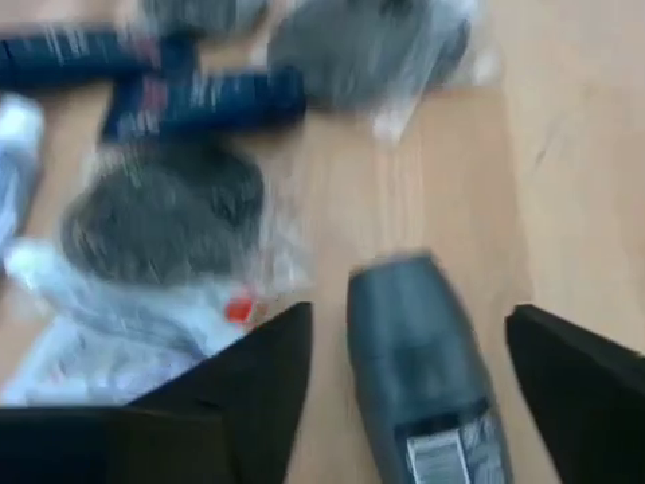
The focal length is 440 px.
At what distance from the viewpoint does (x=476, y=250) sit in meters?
0.192

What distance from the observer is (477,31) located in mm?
266

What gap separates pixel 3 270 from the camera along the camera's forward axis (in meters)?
0.200

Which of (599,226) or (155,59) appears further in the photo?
(155,59)

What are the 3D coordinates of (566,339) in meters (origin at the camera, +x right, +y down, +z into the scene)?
(0.046, 0.018, 0.077)

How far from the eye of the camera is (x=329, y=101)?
0.777ft

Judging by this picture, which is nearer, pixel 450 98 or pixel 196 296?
pixel 196 296

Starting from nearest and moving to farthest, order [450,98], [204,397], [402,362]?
[204,397] → [402,362] → [450,98]

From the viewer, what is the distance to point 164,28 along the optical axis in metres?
0.264

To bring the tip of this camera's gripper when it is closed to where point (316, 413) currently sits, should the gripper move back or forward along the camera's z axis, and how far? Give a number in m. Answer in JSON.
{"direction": "forward", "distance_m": 0.057}

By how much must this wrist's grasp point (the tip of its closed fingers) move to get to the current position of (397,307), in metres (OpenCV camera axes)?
(0.001, 0.001, 0.023)

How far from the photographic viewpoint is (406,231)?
19.9cm

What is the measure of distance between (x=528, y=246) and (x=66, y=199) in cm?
21.9

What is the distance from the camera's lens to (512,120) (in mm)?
229

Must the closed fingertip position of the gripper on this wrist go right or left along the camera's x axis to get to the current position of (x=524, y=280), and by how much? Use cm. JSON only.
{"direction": "right", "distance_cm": 6.8}

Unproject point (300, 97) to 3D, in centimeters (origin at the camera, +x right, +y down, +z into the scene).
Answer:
(-1.1, -7.4, 22.4)

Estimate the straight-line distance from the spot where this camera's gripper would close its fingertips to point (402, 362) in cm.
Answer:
2.3

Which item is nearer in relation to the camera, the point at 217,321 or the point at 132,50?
the point at 217,321

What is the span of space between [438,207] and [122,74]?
0.603 feet

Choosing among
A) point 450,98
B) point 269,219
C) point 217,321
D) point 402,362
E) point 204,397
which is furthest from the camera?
point 450,98

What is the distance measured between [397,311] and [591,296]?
0.107m

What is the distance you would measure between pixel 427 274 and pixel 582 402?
0.229 feet

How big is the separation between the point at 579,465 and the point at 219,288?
5.53 inches

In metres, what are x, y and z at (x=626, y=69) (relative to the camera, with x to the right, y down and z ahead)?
(0.184, -0.105, 0.244)

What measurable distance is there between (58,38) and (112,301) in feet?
0.511

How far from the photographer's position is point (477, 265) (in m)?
0.189

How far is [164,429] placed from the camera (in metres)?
0.045
